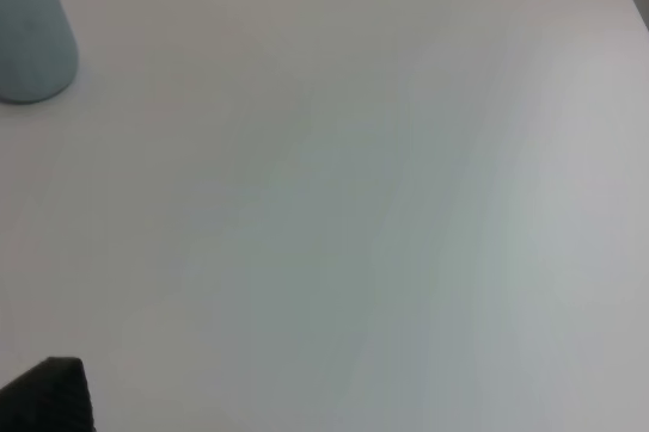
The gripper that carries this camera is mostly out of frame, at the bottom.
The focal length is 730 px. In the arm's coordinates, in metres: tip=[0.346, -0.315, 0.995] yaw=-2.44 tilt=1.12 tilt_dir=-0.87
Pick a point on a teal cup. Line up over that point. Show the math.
Teal cup: at (29, 34)
Where the gripper would land: below the picture
Error right in the picture ≈ -0.206 m
Error up in the picture ≈ 0.340 m
Picture right, in the arm's axes = (cos(yaw), sin(yaw)) = (cos(-2.44), sin(-2.44)) = (-0.764, -0.645)
Picture up, in the arm's axes = (-sin(yaw), cos(yaw)) = (0.645, -0.764)
Move = error right × picture right + error up × picture up = -0.206 × (-0.764, -0.645) + 0.340 × (0.645, -0.764) = (0.377, -0.127) m
Goal = tip + move = (0.346, -0.315) + (0.377, -0.127) = (0.723, -0.442) m
Distance to move = √(0.377² + (-0.127)²) = 0.398 m
Lined up before moving (within 0.02 m)? 0.398 ≥ 0.02, so no
